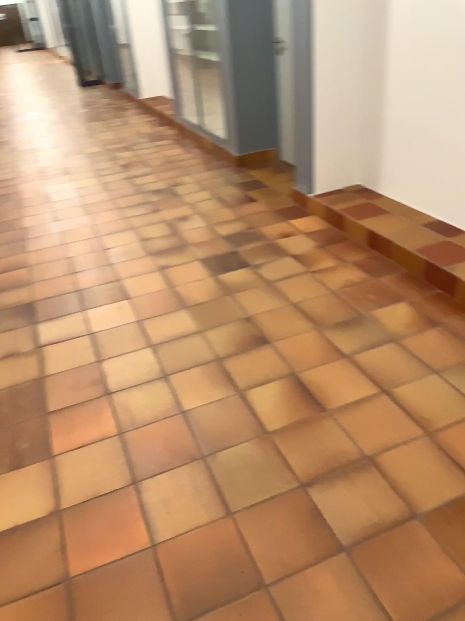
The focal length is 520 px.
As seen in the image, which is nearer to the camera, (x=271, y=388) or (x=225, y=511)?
(x=225, y=511)

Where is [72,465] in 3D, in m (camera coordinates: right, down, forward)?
(-0.56, 0.57, 1.83)

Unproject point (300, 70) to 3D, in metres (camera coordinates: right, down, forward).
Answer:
(0.47, -1.57, 3.49)

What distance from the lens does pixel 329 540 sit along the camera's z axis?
4.88 ft

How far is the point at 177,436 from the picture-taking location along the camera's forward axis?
1.91 m

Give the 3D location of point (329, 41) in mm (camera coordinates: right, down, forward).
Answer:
(613, -1640, 3229)

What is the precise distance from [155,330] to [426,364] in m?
1.26

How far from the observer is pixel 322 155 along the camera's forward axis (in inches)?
139

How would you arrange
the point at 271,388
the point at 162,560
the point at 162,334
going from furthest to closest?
the point at 162,334
the point at 271,388
the point at 162,560

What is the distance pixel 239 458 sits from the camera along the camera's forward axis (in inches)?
70.5

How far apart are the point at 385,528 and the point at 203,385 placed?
0.91m

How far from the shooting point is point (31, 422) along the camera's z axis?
6.72 ft

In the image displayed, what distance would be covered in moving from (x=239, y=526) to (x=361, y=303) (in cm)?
137

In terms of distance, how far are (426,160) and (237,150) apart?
2162 mm

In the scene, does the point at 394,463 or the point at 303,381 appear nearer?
the point at 394,463

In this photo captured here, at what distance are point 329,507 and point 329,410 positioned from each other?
0.44 metres

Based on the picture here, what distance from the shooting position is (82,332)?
258cm

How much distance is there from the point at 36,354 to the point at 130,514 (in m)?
1.11

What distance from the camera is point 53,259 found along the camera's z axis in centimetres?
340

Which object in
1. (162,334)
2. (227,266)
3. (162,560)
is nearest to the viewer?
(162,560)

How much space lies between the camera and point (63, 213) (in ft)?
13.6

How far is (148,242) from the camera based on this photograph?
350 centimetres

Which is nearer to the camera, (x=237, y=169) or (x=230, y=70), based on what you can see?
(x=230, y=70)
